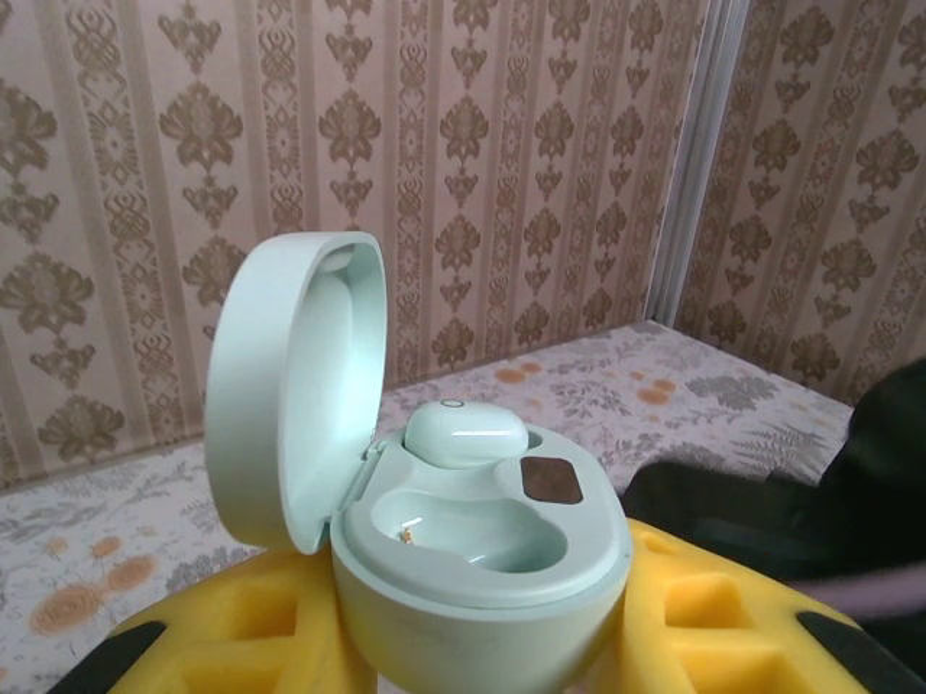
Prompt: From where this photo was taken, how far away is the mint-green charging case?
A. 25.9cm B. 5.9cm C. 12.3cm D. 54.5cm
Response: B

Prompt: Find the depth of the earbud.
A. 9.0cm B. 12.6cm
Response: A

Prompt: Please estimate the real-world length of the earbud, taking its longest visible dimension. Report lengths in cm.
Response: 2.0cm.

